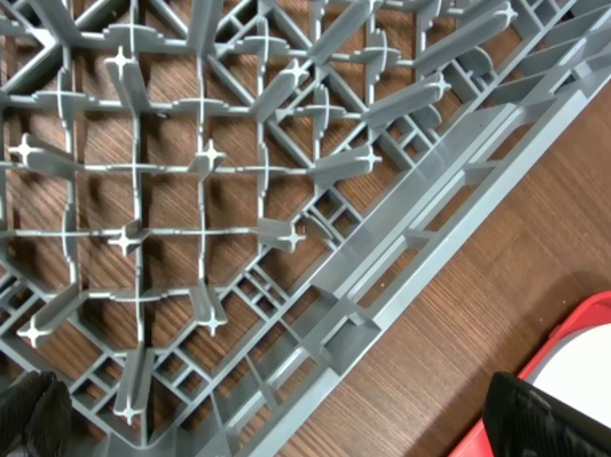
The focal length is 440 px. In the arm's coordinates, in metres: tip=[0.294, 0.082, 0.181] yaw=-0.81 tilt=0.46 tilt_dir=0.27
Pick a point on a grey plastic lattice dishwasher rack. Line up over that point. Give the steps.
Grey plastic lattice dishwasher rack: pixel (580, 35)
Spot straight below the gripper: (219, 298)
Gap right in the image ~ 0.222 m
Gap up in the image ~ 0.152 m
Image right, in the arm's axes = (cos(yaw), sin(yaw)) = (cos(-0.81), sin(-0.81)) = (0.689, -0.724)
Image up, in the arm's axes = (-sin(yaw), cos(yaw)) = (0.724, 0.689)
Move = gap right * image right + gap up * image up = 0.222 * (0.689, -0.724) + 0.152 * (0.724, 0.689) = (0.263, -0.056) m
New position = tip + move = (0.294, 0.082) + (0.263, -0.056) = (0.557, 0.026) m
Length of the move = sqrt(0.263**2 + (-0.056)**2) = 0.269 m
Lined up before moving (within 0.02 m)? 0.269 >= 0.02, so no
